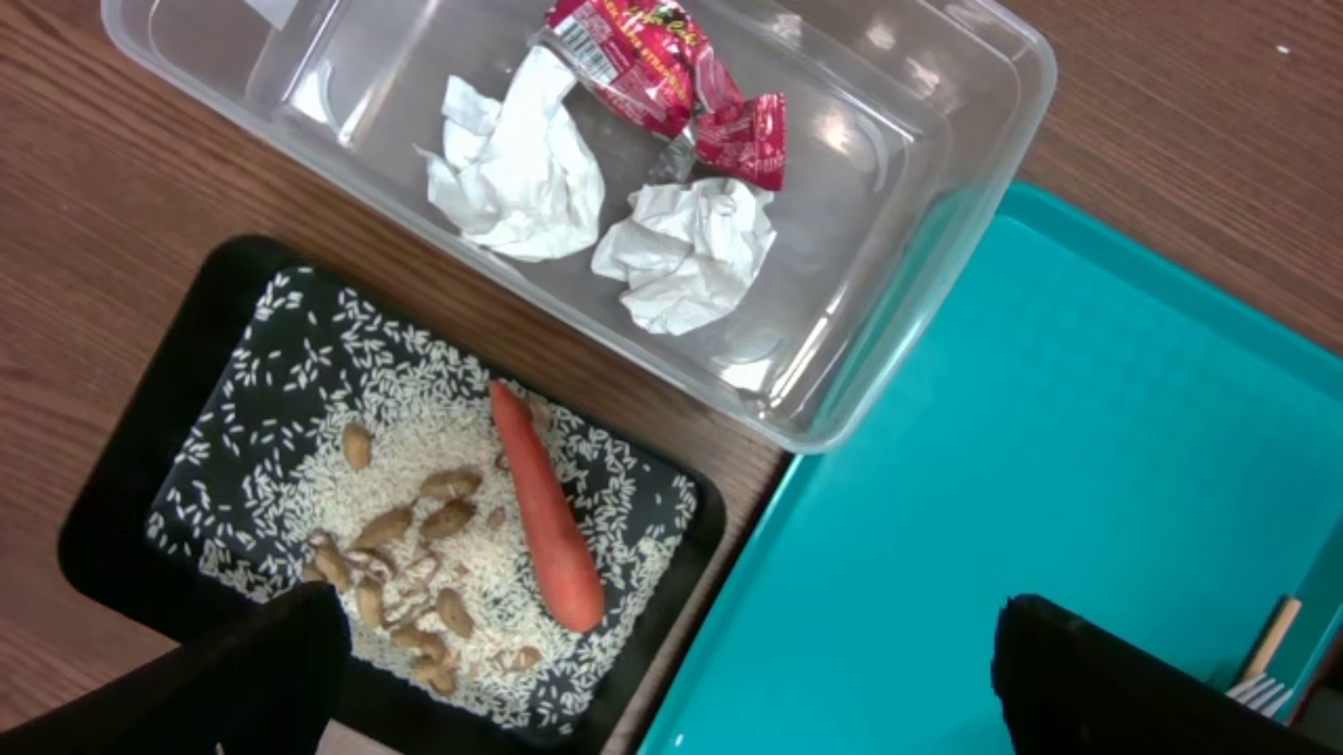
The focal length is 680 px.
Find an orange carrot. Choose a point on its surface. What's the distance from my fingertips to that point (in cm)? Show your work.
Where the fingertips would meet: at (667, 620), depth ≈ 9.5 cm
Orange carrot: at (567, 569), depth ≈ 32.8 cm
Ahead = object depth - fingertip depth = 32.8 - 9.5 = 23.3 cm
Right of the fingertips ≈ -5.1 cm
Down from the fingertips ≈ 5.8 cm
Total distance = √(ahead² + right² + down²) = √(23.3² + (-5.1)² + 5.8²) = 24.5 cm
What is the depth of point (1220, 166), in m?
0.366
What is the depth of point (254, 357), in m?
0.343
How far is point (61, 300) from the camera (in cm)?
34.2
